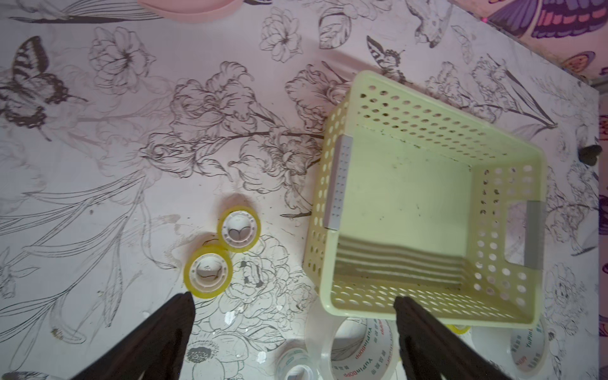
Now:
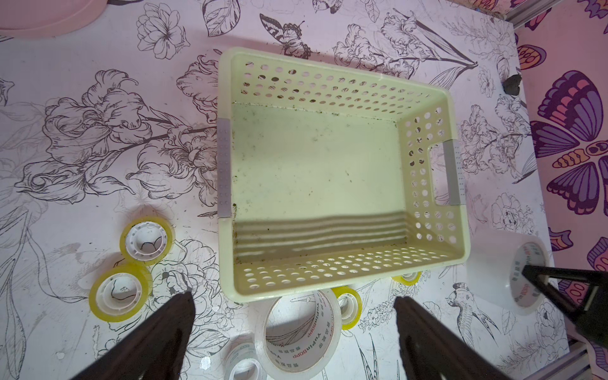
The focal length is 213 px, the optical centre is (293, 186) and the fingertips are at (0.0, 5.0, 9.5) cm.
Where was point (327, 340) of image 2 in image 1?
[382, 368]
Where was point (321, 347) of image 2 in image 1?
[374, 374]
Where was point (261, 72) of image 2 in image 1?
[376, 96]
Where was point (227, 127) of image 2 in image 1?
[350, 144]
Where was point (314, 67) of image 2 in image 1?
[429, 103]
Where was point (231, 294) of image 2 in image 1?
[327, 304]
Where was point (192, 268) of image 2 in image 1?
[266, 263]
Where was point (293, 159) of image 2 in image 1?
[372, 181]
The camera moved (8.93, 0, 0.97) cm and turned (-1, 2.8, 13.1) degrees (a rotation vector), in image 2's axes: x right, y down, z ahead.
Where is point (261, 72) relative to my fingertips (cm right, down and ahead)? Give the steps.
Match in image 1: (376, 96)
Lens distortion: small
Corrected for the turn = (376, 96) rotated by (1, -2.8, -13.1) degrees = (342, 78)
Shift in x = 342 - 261 = 81 px
Pixels from centre = 342 - 293 = 49 px
Depth = (focal length × move right - pixels from centre × move ahead) / shift = (213 × 8.93 - 49 × 0.97) / 81 = (1902.09 - 47.53) / 81 = 1854.56 / 81 = 22.9 cm
Right of the camera ≈ -3.4 cm
Down from the camera ≈ -11.4 cm
From the fingertips = (right, down, depth) - fingertips = (-3.4, -11.4, 22.9) - (0.0, 5.0, 9.5) = (-3.4, -16.4, 13.4) cm
Between the fingers? no
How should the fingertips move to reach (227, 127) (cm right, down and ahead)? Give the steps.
Match in image 1: (350, 144)
Lens distortion: small
Corrected for the turn = (350, 144) rotated by (1, -2.8, -13.1) degrees = (328, 130)
Shift in x = 328 - 227 = 101 px
Pixels from centre = 328 - 293 = 35 px
Depth = (focal length × move right - pixels from centre × move ahead) / shift = (213 × 8.93 - 35 × 0.97) / 101 = (1902.09 - 33.95) / 101 = 1868.14 / 101 = 18.5 cm
Right of the camera ≈ -5.7 cm
Down from the camera ≈ -4.8 cm
From the fingertips = (right, down, depth) - fingertips = (-5.7, -4.8, 18.5) - (0.0, 5.0, 9.5) = (-5.7, -9.8, 9.0) cm
Between the fingers? no
